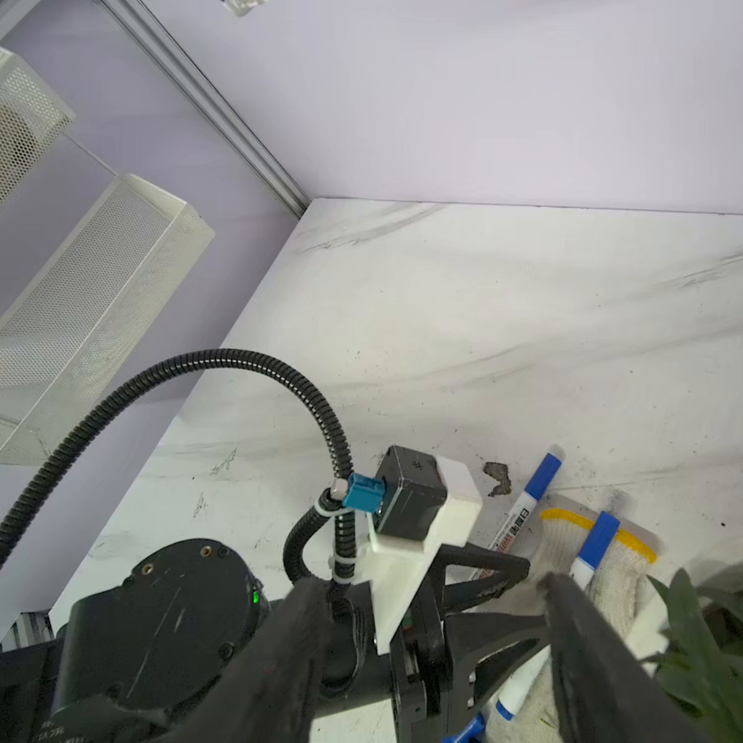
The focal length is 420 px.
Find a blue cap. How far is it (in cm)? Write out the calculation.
Location: (607, 524)
Endpoints: (586, 562), (612, 515)
Size in the image = sqrt((612 - 586)^2 + (562 - 515)^2) = 54 px
Physical size: about 3.5 cm
Depth = focal length * physical size / size in the image = 420 * 3.5 / 54 = 27.2 cm
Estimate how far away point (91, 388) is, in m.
0.483
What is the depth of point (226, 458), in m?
0.538
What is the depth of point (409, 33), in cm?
36.9
